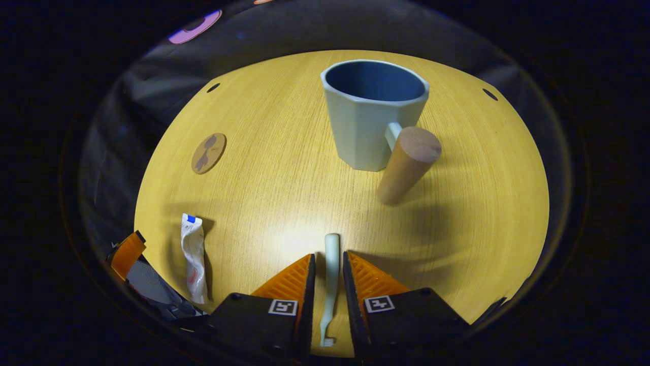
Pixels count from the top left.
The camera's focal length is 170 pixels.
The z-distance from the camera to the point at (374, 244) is 14 centimetres.
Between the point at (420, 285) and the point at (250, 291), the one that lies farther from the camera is the point at (250, 291).
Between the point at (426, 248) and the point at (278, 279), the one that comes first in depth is the point at (278, 279).
